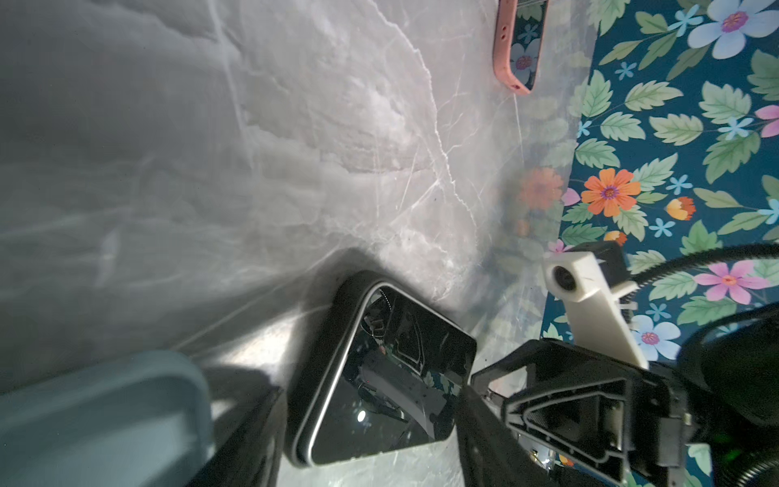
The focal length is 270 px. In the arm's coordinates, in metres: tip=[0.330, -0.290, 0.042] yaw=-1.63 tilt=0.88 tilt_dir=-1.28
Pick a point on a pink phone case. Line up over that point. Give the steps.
Pink phone case: at (507, 21)
Where the gripper would land: (340, 382)
Offset right in the image ≈ 0.144 m
Offset up in the image ≈ 0.169 m
Image right, in the arm's axes = (cos(yaw), sin(yaw)) = (cos(-1.63), sin(-1.63)) = (-0.059, -0.998)
Image up, in the arm's axes = (-sin(yaw), cos(yaw)) = (0.998, -0.059)
Move = offset right * image right + offset up * image up = 0.144 * (-0.059, -0.998) + 0.169 * (0.998, -0.059) = (0.160, -0.154) m
Target = tip + move = (0.330, -0.290) + (0.160, -0.154) = (0.490, -0.444) m
Length of the move = sqrt(0.160^2 + (-0.154)^2) = 0.222 m
Lined up before moving (within 0.02 m)? 0.222 >= 0.02, so no
